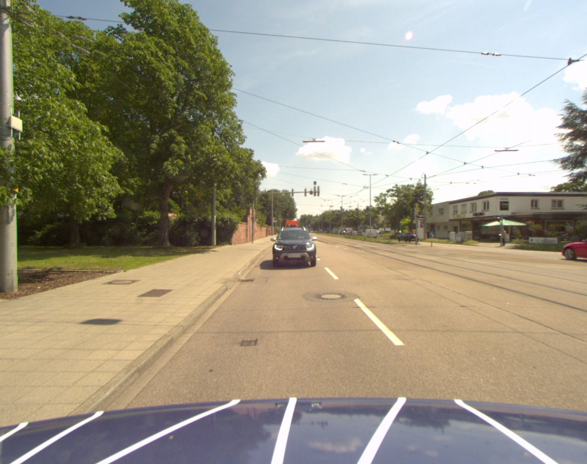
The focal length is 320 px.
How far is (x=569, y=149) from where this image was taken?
39287mm

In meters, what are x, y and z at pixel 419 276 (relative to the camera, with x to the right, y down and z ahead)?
(4.63, 1.63, 11.85)

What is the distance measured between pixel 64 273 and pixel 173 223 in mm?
15178

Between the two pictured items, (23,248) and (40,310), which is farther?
(23,248)

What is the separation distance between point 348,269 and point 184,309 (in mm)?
8641

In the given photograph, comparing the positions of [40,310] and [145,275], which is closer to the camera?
[40,310]

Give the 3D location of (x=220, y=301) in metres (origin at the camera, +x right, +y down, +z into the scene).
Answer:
(-1.72, 1.63, 7.53)

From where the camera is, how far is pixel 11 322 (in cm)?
556

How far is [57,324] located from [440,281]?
1013 cm

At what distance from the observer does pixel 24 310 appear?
632 cm

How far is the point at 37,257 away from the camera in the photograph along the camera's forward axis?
15.8 meters

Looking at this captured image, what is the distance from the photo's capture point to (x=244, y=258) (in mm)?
16940

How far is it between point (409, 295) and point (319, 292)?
232 cm

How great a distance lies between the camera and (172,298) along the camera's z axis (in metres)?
7.49

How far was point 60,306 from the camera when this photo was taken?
664cm

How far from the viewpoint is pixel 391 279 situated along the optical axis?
11.0 meters

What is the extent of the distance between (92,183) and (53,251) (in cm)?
1445

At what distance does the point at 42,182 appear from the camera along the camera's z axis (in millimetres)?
7872

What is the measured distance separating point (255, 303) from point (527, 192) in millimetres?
50559

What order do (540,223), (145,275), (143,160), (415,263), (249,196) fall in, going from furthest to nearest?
1. (249,196)
2. (540,223)
3. (143,160)
4. (415,263)
5. (145,275)

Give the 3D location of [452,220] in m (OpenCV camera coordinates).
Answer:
(28.87, -2.08, 58.85)

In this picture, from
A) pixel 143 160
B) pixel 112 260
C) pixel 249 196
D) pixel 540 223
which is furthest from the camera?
pixel 249 196
